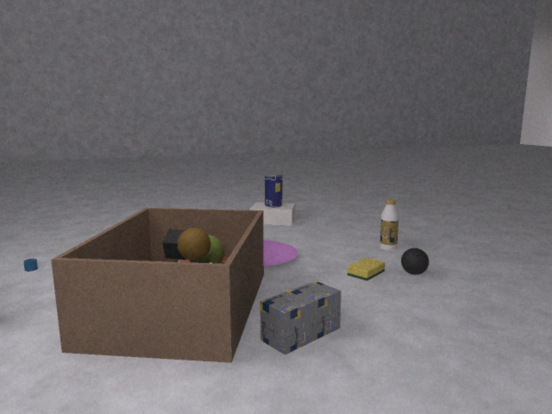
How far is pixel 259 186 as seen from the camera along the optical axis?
2.427 meters

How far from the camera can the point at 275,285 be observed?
105.7 centimetres

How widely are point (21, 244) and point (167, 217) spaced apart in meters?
0.602

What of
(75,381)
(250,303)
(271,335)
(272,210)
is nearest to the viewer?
(75,381)

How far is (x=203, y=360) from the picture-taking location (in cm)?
74.0

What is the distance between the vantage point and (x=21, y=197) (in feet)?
6.962

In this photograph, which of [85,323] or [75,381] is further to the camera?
[85,323]

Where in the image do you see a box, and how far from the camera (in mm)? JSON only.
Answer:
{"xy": [299, 316], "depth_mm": 766}

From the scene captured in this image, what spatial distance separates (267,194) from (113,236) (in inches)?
30.53

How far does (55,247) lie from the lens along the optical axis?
53.14 inches

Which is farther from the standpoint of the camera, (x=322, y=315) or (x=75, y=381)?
(x=322, y=315)

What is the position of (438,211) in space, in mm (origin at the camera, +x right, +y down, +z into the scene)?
(673, 20, 1826)

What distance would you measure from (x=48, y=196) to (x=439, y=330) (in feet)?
6.455

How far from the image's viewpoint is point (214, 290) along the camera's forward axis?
710mm

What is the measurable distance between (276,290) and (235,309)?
28.0 centimetres

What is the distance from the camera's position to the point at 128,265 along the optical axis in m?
0.717

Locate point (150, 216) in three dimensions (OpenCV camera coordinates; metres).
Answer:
(-0.316, 0.025, 1.111)

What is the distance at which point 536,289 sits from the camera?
1035mm

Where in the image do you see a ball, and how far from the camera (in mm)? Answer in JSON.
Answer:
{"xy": [194, 244], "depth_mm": 866}
